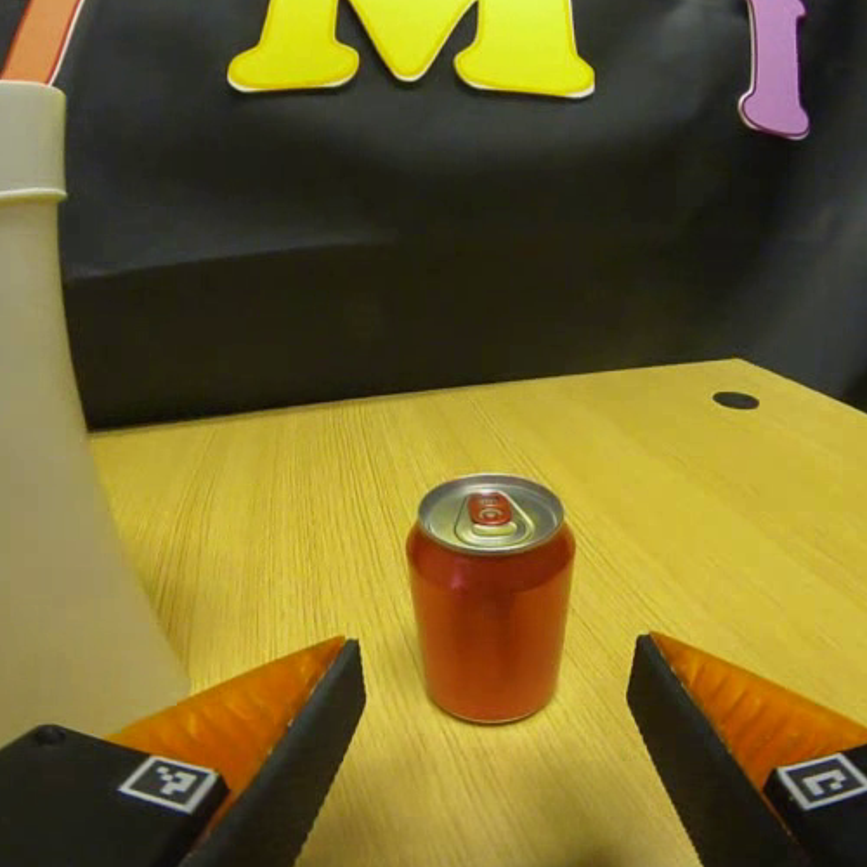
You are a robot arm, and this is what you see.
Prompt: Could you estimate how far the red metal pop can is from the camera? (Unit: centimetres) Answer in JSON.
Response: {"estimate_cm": 17.5}

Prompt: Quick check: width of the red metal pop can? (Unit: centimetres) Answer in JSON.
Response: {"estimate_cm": 5.4}

